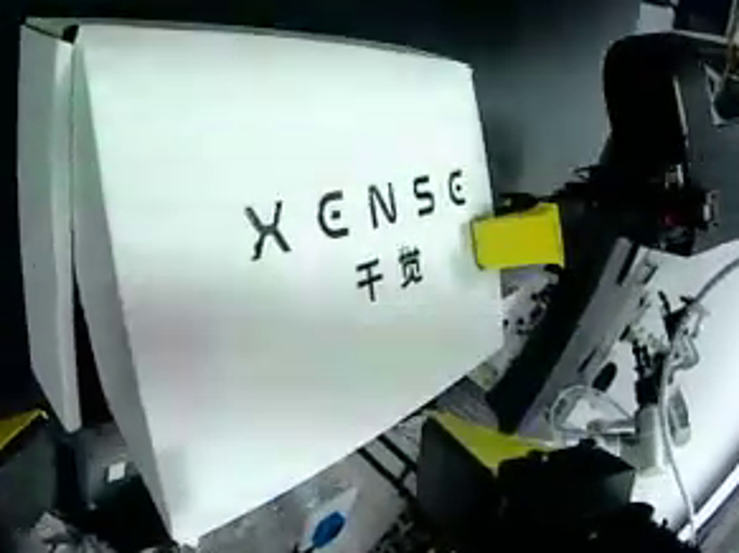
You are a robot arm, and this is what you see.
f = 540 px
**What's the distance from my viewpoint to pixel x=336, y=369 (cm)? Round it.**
~17 centimeters

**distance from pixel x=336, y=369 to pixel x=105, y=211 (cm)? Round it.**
~9 centimeters

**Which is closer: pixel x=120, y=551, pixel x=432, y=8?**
pixel x=432, y=8

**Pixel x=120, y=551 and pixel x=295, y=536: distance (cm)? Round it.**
~182 centimeters

